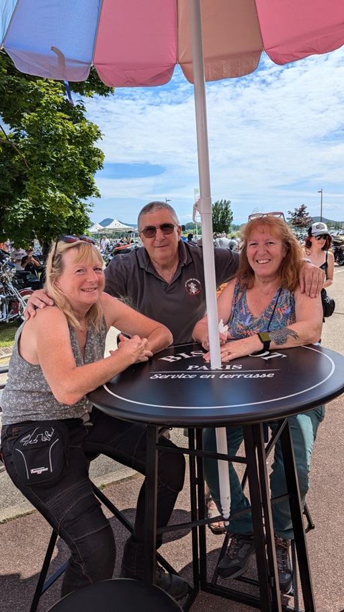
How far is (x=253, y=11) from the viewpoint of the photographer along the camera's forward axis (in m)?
2.31

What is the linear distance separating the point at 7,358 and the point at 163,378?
527 centimetres

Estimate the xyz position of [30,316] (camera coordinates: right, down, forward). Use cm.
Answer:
(-62, 5, 179)

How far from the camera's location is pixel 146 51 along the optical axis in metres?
2.52

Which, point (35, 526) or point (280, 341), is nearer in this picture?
point (280, 341)

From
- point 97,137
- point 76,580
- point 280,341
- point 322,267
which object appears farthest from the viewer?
point 97,137

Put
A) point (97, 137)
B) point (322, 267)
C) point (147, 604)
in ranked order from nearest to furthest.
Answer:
point (147, 604)
point (322, 267)
point (97, 137)

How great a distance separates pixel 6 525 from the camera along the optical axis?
2439mm

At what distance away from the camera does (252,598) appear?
71.2 inches

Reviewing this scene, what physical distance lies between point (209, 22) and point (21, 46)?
3.52 feet

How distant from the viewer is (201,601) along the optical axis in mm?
1881

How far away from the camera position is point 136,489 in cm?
274

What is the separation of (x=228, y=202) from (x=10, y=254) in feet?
202

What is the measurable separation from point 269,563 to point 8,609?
1.26m

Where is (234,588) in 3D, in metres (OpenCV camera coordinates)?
(0.30, 1.34, 1.94)

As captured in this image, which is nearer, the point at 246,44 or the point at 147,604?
the point at 147,604

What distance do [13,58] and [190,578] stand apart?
2935mm

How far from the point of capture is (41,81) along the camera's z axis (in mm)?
9766

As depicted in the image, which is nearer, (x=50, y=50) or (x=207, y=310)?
(x=207, y=310)

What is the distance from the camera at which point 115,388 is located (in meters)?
1.58

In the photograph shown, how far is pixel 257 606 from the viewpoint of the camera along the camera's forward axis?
5.85 feet

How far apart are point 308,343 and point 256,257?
0.56 meters

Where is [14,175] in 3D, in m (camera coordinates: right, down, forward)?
(-3.69, -3.05, 9.58)
